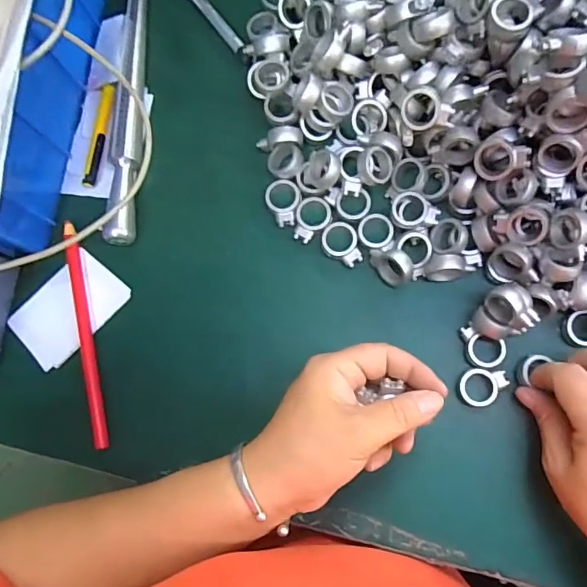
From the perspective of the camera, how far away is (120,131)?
374mm

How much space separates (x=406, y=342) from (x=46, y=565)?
0.831ft

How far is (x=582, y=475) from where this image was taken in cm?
24.6

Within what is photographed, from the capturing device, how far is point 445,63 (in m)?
0.316

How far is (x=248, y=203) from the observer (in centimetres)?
36.9

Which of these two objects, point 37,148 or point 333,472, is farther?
point 37,148

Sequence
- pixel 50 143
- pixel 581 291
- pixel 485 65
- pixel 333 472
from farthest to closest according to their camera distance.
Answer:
pixel 50 143 > pixel 485 65 > pixel 581 291 > pixel 333 472

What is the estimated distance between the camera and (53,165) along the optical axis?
0.379 m

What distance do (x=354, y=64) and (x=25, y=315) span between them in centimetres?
30.2

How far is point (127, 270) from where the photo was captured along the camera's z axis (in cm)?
37.4

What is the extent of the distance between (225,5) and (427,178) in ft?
0.700

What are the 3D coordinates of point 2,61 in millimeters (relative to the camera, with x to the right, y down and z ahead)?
(-161, -128, 291)

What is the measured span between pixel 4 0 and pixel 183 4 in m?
0.147

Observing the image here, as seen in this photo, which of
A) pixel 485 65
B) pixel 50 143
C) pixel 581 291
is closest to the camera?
pixel 581 291

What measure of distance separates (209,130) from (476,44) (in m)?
0.202

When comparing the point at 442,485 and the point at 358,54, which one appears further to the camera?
the point at 358,54

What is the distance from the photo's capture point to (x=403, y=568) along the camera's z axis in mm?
298

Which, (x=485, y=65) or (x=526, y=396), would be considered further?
(x=485, y=65)

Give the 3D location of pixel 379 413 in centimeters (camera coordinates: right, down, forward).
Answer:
(4.6, 6.4, 24.4)

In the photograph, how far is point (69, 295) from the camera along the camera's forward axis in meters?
0.369

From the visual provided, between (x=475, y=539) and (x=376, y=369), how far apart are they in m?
0.147

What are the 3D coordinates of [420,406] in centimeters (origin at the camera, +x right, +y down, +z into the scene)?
(7.1, 6.3, 25.2)

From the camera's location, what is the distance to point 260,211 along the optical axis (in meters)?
0.365
